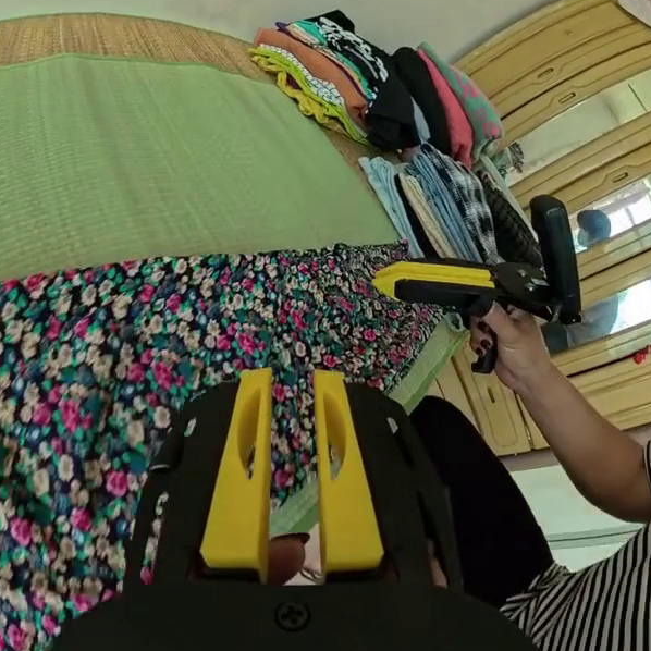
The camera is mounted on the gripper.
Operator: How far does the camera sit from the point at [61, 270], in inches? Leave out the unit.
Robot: 8.8
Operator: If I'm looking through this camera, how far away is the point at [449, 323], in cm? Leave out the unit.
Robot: 72.6
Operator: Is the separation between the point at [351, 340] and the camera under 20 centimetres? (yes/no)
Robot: no
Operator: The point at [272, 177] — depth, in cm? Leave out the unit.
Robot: 53.0
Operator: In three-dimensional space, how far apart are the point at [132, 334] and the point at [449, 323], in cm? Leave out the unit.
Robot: 67.6
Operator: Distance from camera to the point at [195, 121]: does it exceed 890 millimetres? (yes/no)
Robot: no
